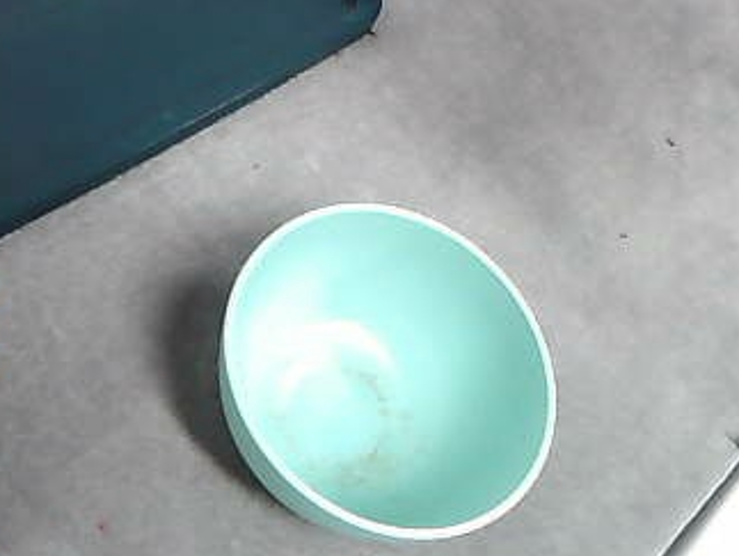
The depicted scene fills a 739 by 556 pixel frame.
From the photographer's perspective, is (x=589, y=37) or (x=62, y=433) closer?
(x=62, y=433)

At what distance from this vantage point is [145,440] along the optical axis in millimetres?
354

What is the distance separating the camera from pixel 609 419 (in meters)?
0.439

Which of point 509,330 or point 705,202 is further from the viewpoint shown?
point 705,202

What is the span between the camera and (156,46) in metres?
0.430

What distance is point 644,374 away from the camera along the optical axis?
458 mm

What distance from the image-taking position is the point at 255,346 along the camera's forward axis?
1.268ft

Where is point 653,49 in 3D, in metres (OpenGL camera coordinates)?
(0.151, 0.121, -0.566)

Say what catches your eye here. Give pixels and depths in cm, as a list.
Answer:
- flat dark tray [24,1]: 41.4 cm

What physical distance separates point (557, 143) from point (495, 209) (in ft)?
0.193

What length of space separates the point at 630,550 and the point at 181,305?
0.661 ft

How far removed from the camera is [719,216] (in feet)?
1.727

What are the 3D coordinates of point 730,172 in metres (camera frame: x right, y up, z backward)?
(0.187, 0.054, -0.545)

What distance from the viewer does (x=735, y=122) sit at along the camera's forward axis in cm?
56.6

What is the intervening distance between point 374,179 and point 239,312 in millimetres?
117

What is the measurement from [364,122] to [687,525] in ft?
0.723

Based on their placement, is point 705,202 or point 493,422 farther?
point 705,202

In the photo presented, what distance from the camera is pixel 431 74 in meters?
0.491
